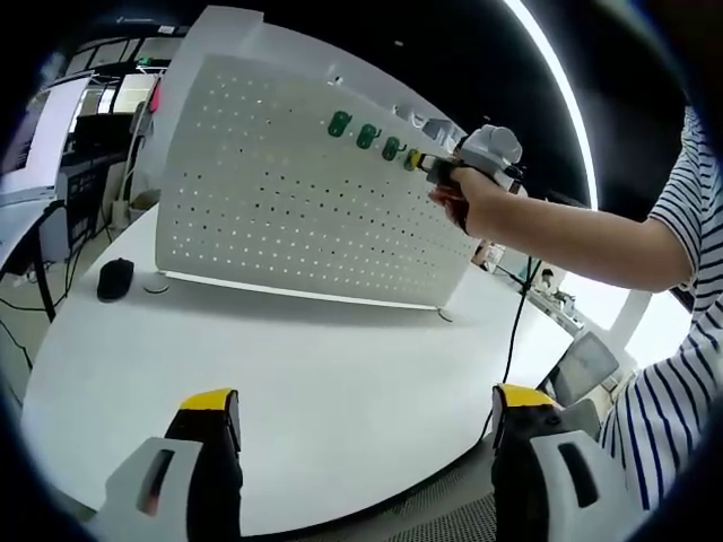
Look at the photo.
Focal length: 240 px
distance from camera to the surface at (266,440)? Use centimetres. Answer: Around 18.4 centimeters
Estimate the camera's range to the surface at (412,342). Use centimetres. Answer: Around 46.3 centimeters
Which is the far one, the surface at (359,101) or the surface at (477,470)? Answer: The surface at (359,101)
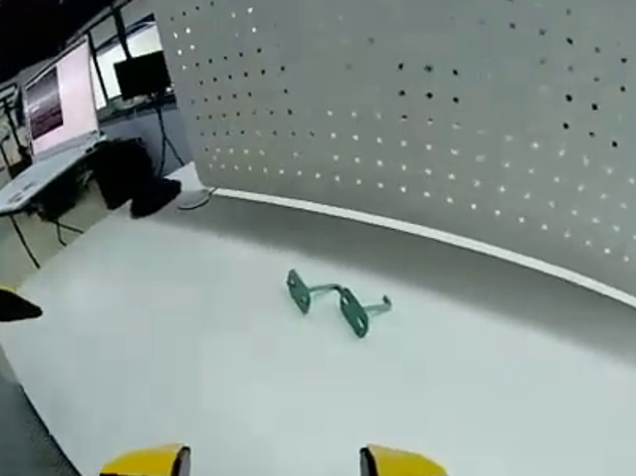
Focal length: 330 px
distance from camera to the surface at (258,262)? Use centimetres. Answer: Around 34.3 centimeters
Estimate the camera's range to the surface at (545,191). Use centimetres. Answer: Around 25.9 centimeters
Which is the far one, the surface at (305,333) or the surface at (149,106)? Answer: The surface at (149,106)
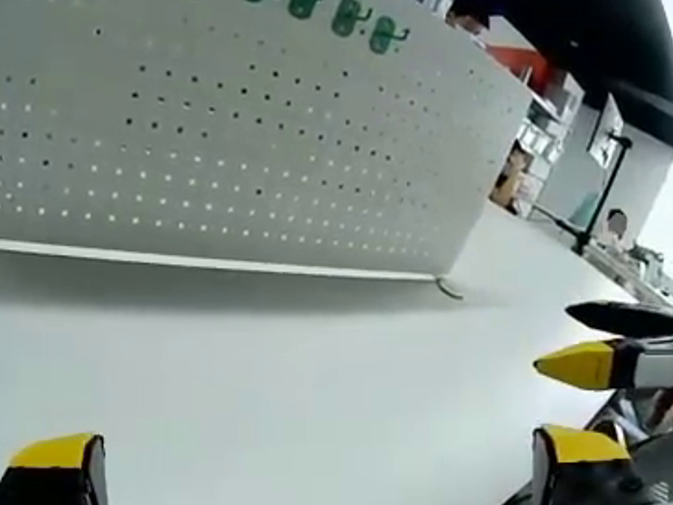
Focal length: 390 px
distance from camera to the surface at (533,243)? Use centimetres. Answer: Around 143.7 centimeters
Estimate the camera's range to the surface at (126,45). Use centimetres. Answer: Around 27.5 centimeters
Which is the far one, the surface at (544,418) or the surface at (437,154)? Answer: The surface at (437,154)
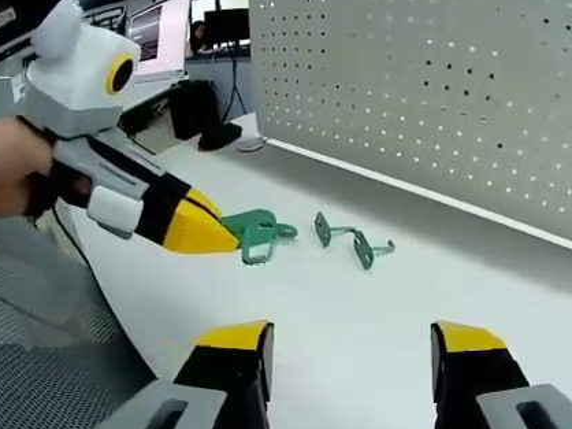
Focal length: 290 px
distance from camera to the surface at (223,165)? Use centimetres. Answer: Around 49.1 centimeters
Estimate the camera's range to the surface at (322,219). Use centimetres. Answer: Around 31.7 centimeters
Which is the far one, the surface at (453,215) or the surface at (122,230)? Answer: The surface at (453,215)
